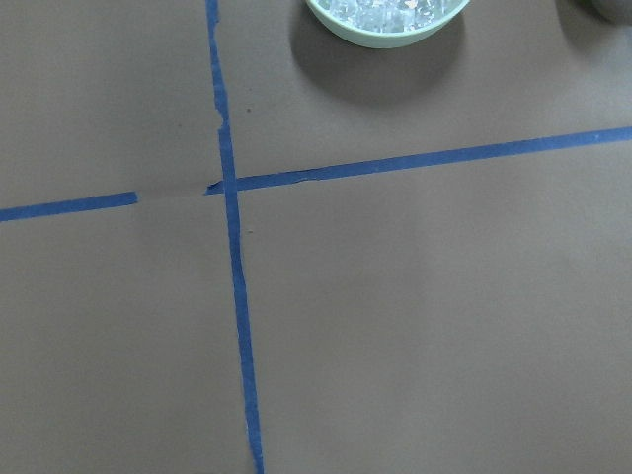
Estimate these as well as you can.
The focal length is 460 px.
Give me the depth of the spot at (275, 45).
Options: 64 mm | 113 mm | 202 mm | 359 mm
359 mm
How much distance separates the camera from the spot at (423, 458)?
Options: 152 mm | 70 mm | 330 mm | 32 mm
330 mm
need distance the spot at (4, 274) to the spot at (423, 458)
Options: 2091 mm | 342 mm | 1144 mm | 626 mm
342 mm
